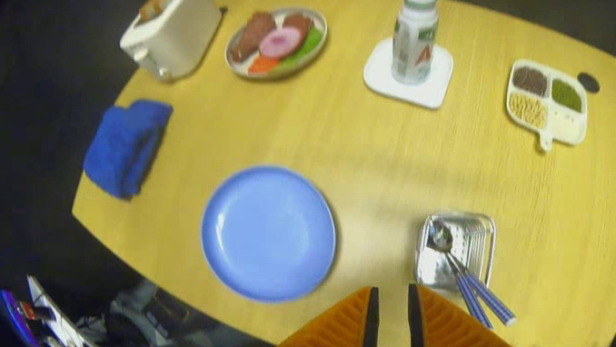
Taking depth into account, what's the distance between the toaster at pixel 172,28 and the wooden table at pixel 391,144 in m? 0.479
Taking depth into account, what's the distance between the round blue plate at pixel 268,232 and the spot at pixel 596,291 in m? 0.519
Taking depth into account, what's the distance between the spot at pixel 407,75 and the spot at pixel 514,221 in m? 0.298
Taking depth into account, what's the distance between the bottle at pixel 414,34 and the spot at pixel 229,224 in m? 0.392
Taking depth into account, what's the distance between the spot at pixel 511,132 and the spot at pixel 427,19 in m? 0.243
Estimate how far from the lens the wooden table at pixel 391,144 is. In m, please. 0.422
